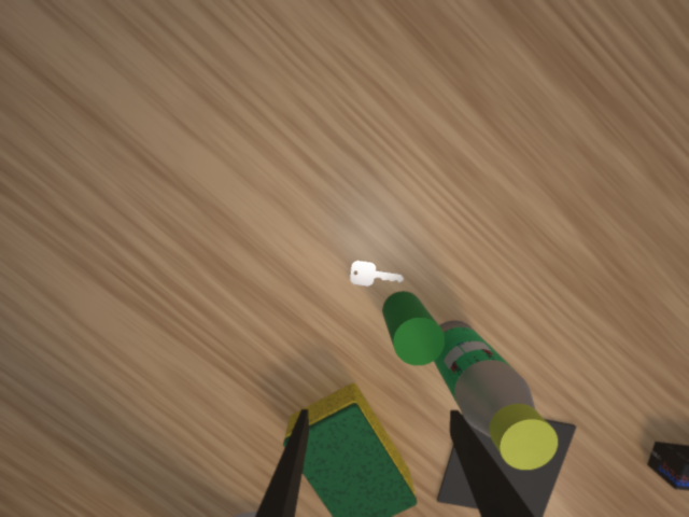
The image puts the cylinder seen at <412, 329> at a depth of 21.3 cm.
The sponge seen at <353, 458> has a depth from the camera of 26.3 cm.
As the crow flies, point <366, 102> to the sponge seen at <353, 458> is 28.7 cm.
